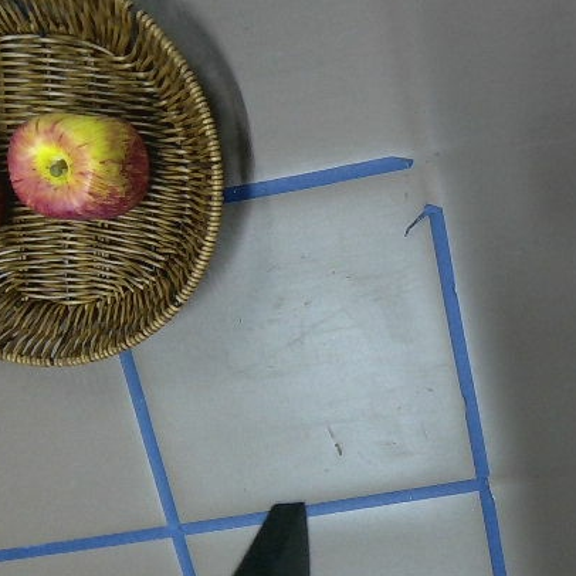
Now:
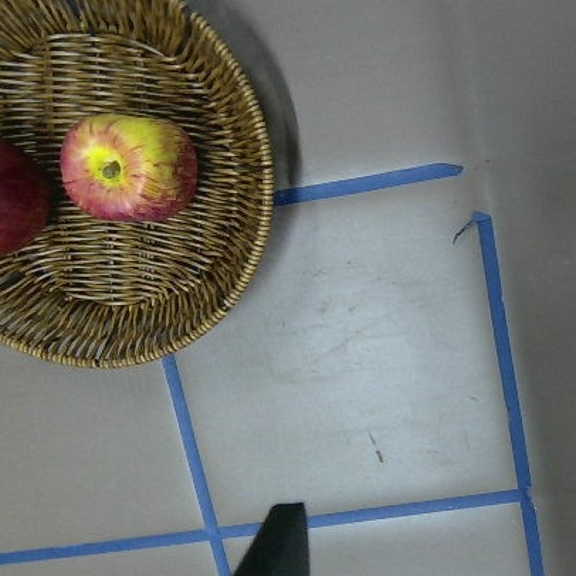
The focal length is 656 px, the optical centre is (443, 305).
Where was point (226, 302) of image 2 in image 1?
[178, 298]
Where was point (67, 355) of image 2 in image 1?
[22, 354]
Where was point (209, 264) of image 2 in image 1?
[163, 261]
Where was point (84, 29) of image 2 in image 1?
[34, 30]
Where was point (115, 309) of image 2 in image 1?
[71, 308]
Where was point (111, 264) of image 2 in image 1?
[66, 263]
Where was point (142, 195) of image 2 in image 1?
[89, 192]
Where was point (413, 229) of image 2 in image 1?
[366, 222]
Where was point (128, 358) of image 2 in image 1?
[82, 356]
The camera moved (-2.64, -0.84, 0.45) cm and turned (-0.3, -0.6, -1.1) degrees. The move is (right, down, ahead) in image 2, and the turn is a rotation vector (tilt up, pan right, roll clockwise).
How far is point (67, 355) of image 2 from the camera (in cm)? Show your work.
In image 1: (22, 354)
Lens distortion: small
Corrected for the turn = (22, 354) rotated by (0.3, 0.6, 1.1) degrees = (31, 342)
Shift in x = 31 - 67 = -36 px
Pixels from centre = 31 - 443 = -412 px
Depth = (focal length * move right - pixels from centre * move ahead) / shift = (656 * (-2.64) - (-412) * 0.45) / (-36) = (-1731.84 - (-185.4)) / (-36) = -1546.44 / (-36) = 43.0 cm
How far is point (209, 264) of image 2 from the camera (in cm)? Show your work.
In image 1: (163, 261)
Lens distortion: small
Corrected for the turn = (163, 261) rotated by (0.3, 0.6, 1.1) degrees = (172, 252)
Shift in x = 172 - 209 = -37 px
Pixels from centre = 172 - 443 = -271 px
Depth = (focal length * move right - pixels from centre * move ahead) / shift = (656 * (-2.64) - (-271) * 0.45) / (-37) = (-1731.84 - (-121.95)) / (-37) = -1609.89 / (-37) = 43.5 cm
